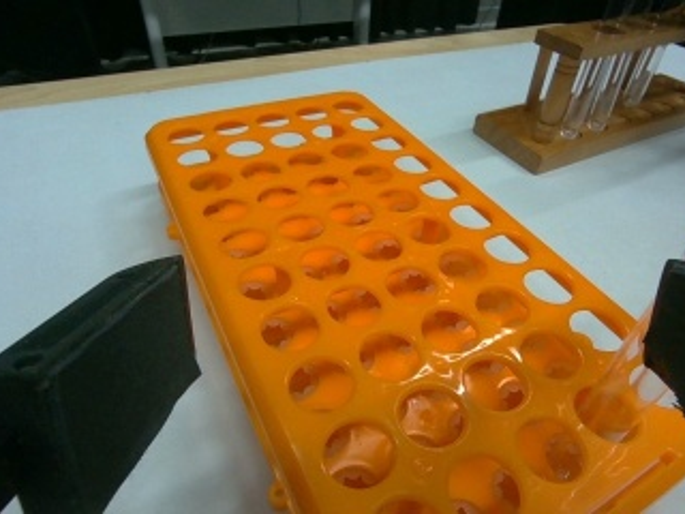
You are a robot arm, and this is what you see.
(1) Length of the straight line joining the spot at pixel (172, 153) and the spot at pixel (317, 352)?
[A] 26.3 centimeters
[B] 13.4 centimeters
Solution: B
(2) How far away does the orange rack seen at (349, 268) sit from the point where this was shot?
[A] 16.8 centimeters
[B] 8.8 centimeters
[C] 4.6 centimeters
Solution: A
(3) Determine the distance from the orange rack seen at (349, 268) to the spot at pixel (549, 43).
[A] 20.8 centimeters
[B] 34.3 centimeters
Solution: A
